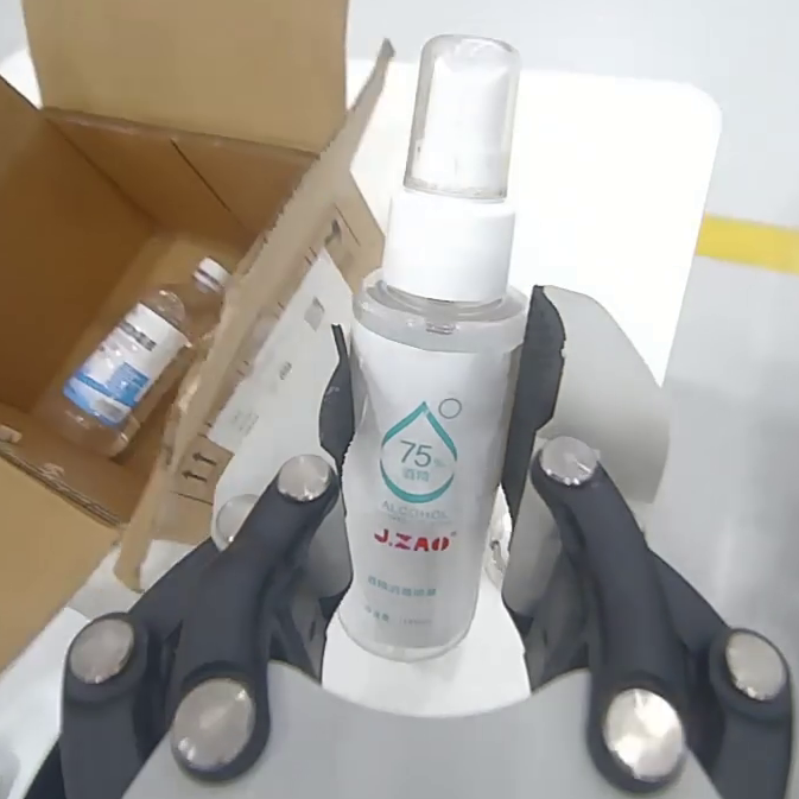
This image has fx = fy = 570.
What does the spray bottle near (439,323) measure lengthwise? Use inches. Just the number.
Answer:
5.4
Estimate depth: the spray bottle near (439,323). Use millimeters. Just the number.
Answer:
109
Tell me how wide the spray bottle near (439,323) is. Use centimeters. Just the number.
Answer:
3.3
